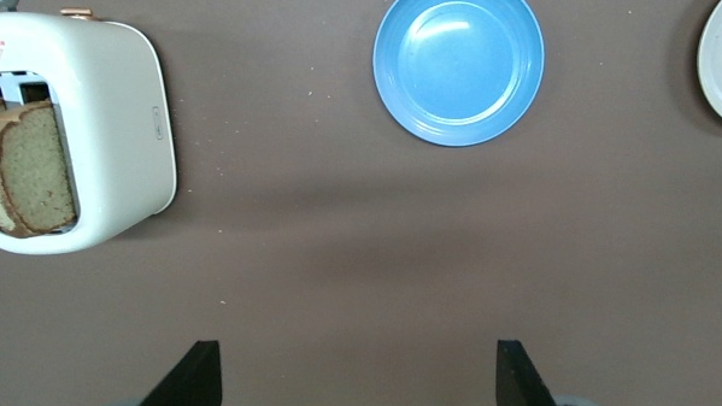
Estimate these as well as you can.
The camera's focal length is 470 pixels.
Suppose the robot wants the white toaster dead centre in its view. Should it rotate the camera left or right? Left.
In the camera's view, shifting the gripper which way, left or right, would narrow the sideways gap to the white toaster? Left.
